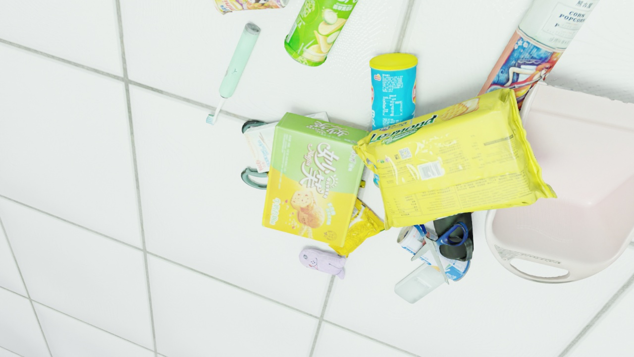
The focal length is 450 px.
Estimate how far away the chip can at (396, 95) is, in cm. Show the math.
Edge pixels: (392, 53), (394, 124)
Actual size across the line of sight ≈ 11.3 cm
Size in the image = √((394 - 392)² + (124 - 53)²) = 71 px
Depth = focal length · actual size / size in the image = 450 · 11.3 / 71 = 71.6 cm
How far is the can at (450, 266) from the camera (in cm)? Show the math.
Edge pixels: (401, 229), (465, 273)
Actual size across the line of sight ≈ 14.7 cm
Size in the image = √((465 - 401)² + (273 - 229)²) = 78 px
Depth = focal length · actual size / size in the image = 450 · 14.7 / 78 = 84.8 cm
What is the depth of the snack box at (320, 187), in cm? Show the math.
Edge pixels: (326, 121), (300, 236)
Actual size across the line of sight ≈ 20.7 cm
Size in the image = √((326 - 300)² + (236 - 121)²) = 118 px
Depth = focal length · actual size / size in the image = 450 · 20.7 / 118 = 78.9 cm
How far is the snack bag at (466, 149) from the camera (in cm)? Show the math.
Edge pixels: (380, 191), (529, 143)
Actual size across the line of sight ≈ 22.0 cm
Size in the image = √((529 - 380)² + (191 - 143)²) = 157 px
Depth = focal length · actual size / size in the image = 450 · 22.0 / 157 = 63.1 cm
